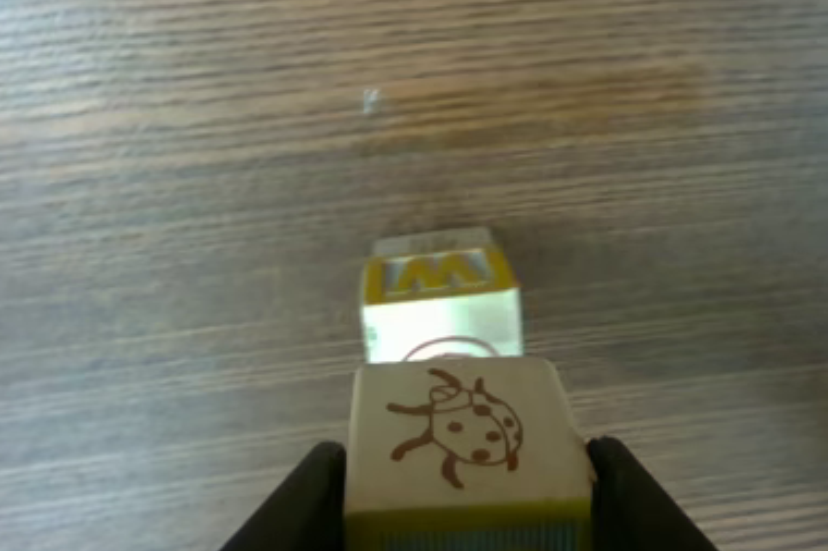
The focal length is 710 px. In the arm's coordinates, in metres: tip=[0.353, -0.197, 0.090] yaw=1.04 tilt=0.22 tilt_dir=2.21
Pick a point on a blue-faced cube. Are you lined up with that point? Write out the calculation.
Blue-faced cube: at (471, 475)
Where the gripper would land: (464, 478)
Gap right in the image ≈ 0.000 m
Gap up in the image ≈ 0.008 m
Image right, in the arm's axes = (cos(yaw), sin(yaw)) = (cos(1.04), sin(1.04)) = (0.506, 0.862)
Image up, in the arm's axes = (-sin(yaw), cos(yaw)) = (-0.862, 0.506)
Move = gap right * image right + gap up * image up = 0.000 * (0.506, 0.862) + 0.008 * (-0.862, 0.506) = (-0.007, 0.004) m
Goal = tip + move = (0.353, -0.197) + (-0.007, 0.004) = (0.346, -0.193) m
Distance to move = sqrt((-0.007)^2 + 0.004^2) = 0.008 m
Lined up (within 0.02 m)? 0.008 < 0.02, so yes
